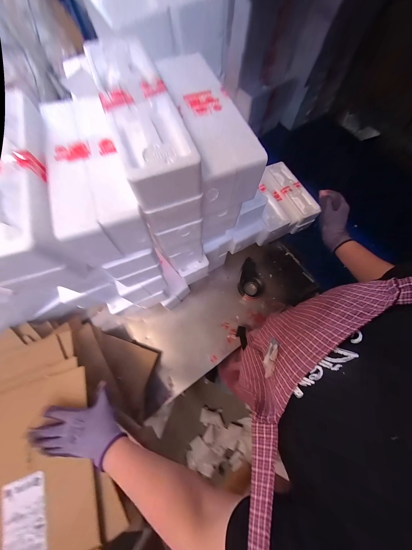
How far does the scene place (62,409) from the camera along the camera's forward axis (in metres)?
0.378

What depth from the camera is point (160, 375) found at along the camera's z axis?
613 mm

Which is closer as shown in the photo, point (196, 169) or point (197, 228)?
point (196, 169)

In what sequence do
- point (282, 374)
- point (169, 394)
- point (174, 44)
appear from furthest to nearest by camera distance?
point (169, 394) → point (174, 44) → point (282, 374)

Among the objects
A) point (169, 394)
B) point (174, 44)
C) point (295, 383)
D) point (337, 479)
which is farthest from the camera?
point (169, 394)

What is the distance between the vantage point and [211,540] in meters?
0.227

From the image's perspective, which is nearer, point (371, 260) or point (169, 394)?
point (371, 260)

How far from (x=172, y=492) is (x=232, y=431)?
1.258 metres

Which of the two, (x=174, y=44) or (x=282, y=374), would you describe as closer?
(x=282, y=374)

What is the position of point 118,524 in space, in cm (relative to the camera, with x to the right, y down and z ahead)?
(-17.5, 49.9, 35.6)

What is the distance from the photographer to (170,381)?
611 millimetres

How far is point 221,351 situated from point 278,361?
1.337ft

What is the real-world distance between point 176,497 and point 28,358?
0.466m

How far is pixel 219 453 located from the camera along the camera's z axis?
1.207 meters

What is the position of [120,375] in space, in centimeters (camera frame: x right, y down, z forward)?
(-28.1, 33.0, 58.4)

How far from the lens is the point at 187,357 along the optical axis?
0.641 m

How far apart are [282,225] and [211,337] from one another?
1.525ft

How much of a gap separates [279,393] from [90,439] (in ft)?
1.230

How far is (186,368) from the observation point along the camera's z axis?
0.630 metres

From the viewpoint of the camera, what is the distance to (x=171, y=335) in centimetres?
66.3

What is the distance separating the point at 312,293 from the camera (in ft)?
2.321

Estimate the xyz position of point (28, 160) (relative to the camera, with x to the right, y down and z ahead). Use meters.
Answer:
(-0.236, -0.152, 0.236)

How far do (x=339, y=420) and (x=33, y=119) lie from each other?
0.782 metres
